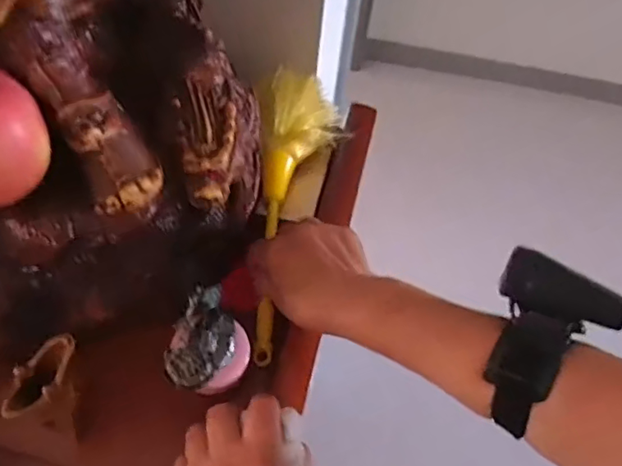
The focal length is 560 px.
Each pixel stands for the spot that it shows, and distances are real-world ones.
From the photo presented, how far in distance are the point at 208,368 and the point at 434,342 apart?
14.4 cm

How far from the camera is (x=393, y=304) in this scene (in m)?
0.35

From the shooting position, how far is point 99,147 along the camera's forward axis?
32.9 centimetres

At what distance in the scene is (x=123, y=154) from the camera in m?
0.34

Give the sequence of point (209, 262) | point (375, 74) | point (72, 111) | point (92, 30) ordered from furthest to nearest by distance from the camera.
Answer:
point (375, 74) > point (209, 262) > point (92, 30) > point (72, 111)

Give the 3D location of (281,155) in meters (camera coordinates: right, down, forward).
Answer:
(-0.029, -0.067, 0.521)

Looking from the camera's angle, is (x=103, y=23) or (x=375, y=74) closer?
(x=103, y=23)

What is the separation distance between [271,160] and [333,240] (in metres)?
0.13

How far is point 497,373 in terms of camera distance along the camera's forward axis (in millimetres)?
322

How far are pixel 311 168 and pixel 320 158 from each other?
0.01 m

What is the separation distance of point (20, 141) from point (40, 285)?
0.13 meters

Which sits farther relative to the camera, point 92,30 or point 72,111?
point 92,30

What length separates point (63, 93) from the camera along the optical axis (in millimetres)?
320

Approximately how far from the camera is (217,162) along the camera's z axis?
1.165 ft

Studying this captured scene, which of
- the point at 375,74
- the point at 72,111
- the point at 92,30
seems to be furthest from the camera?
the point at 375,74

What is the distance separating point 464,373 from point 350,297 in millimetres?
85

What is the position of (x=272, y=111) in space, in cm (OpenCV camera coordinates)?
(-3.6, -10.6, 52.2)

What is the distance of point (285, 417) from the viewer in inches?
14.08

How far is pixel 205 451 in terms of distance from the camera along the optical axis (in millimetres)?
335

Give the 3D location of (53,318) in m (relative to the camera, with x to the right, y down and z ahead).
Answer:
(-0.195, 0.066, 0.404)

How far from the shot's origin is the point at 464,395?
34.2cm

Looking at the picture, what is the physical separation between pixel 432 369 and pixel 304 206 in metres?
0.25
